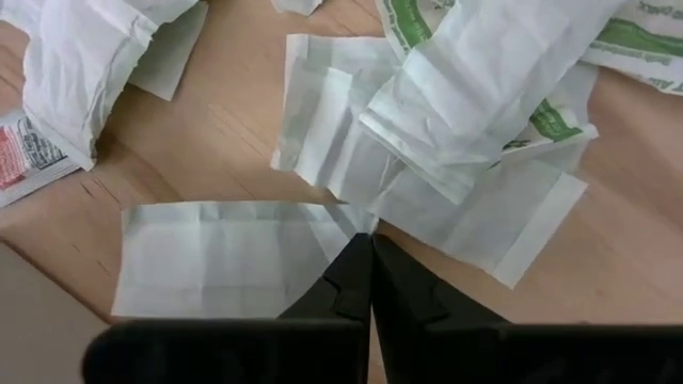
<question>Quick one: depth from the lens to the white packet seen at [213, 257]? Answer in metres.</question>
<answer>about 0.111 metres</answer>
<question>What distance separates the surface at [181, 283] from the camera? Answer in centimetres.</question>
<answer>about 11.3 centimetres</answer>
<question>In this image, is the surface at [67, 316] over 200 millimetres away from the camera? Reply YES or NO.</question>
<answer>NO</answer>
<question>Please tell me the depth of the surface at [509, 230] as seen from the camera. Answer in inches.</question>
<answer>about 3.7 inches</answer>
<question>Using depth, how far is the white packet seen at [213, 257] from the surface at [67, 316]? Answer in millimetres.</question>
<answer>about 66 millimetres</answer>
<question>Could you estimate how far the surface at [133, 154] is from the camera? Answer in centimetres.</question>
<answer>about 11.7 centimetres</answer>
